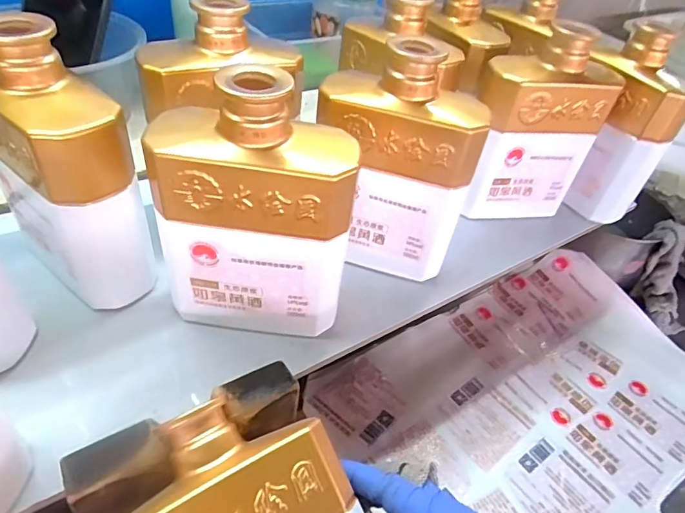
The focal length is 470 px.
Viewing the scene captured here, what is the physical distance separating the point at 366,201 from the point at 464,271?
17.2 cm

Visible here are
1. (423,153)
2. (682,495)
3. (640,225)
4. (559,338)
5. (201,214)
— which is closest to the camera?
(201,214)

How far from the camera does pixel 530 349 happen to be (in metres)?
0.494

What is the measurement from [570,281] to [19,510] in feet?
1.804

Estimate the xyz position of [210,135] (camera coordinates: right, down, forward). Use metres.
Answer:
(-0.067, -0.062, 0.241)

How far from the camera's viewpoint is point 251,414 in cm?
25.8

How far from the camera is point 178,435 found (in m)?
0.229

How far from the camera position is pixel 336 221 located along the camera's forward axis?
0.855 feet

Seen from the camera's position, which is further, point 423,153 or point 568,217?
point 568,217

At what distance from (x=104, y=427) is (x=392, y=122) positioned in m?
0.247

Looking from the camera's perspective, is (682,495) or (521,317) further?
(521,317)

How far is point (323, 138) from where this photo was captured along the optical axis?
0.855 feet

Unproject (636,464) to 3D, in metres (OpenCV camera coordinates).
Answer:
(0.255, 0.180, 0.410)

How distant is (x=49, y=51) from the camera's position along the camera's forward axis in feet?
0.824

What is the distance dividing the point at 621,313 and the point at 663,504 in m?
0.209

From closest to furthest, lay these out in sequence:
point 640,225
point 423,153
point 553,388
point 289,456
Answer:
point 289,456 → point 423,153 → point 553,388 → point 640,225

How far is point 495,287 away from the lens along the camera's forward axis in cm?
55.9

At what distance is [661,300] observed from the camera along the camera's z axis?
54.6 cm

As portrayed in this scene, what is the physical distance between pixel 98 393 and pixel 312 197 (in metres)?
0.177

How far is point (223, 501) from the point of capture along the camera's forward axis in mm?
211

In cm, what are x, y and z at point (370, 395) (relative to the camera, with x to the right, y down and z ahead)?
(2.6, 12.7, 43.4)

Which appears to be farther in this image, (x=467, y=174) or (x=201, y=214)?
(x=467, y=174)

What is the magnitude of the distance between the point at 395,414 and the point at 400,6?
344 mm
